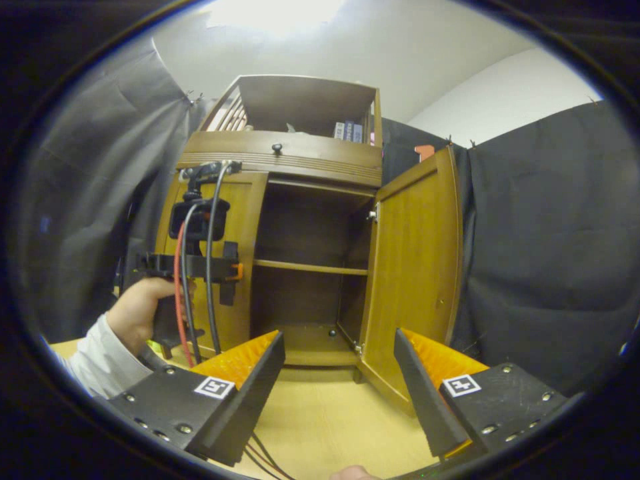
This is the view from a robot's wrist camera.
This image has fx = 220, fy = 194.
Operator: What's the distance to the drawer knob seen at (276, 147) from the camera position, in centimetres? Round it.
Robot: 48 cm
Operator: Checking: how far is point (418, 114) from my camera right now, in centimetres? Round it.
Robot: 219 cm
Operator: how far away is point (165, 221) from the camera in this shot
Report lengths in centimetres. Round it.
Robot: 42 cm
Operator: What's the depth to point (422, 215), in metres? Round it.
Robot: 0.32 m
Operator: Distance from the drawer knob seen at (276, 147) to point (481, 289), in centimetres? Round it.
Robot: 128 cm
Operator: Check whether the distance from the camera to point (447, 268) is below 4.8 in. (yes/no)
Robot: no
